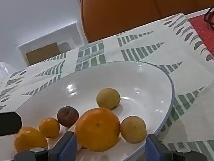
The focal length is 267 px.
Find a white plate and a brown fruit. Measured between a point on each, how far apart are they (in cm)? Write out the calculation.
White plate: at (138, 76), depth ≈ 31.3 cm
Brown fruit: at (68, 116), depth ≈ 30.6 cm
Gap in the image plane ≈ 9.3 cm
Depth gap = 31.3 − 30.6 = 0.7 cm
Straight-line distance = √(gap in the image plane² + depth gap²) = √(9.3² + 0.7²) = 9.3 cm
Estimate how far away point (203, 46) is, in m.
0.332
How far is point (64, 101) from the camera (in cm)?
34.9
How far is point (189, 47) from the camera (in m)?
0.364
